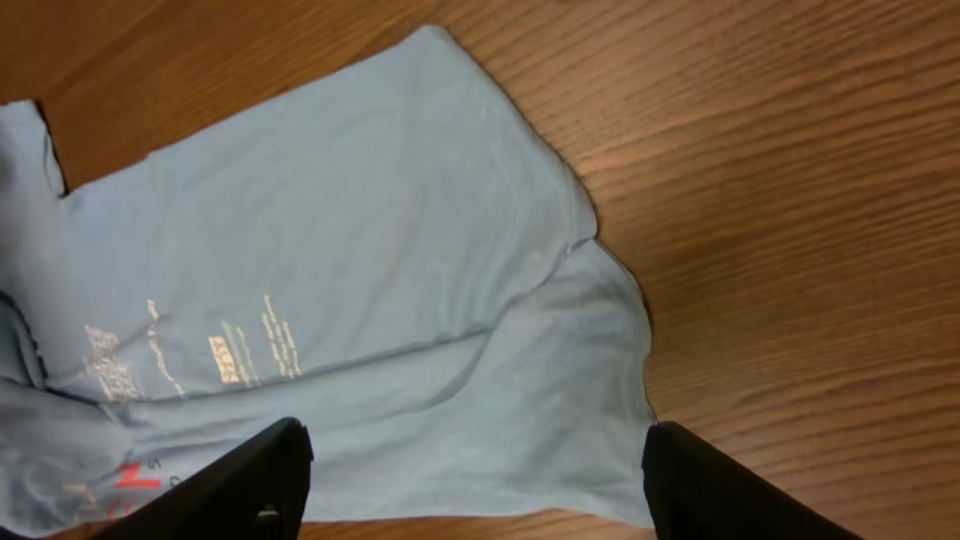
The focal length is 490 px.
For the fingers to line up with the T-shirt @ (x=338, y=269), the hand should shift 10.1 cm left.
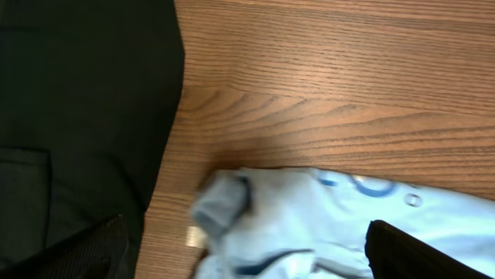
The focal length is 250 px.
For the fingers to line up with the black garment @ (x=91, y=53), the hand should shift 16.3 cm left.
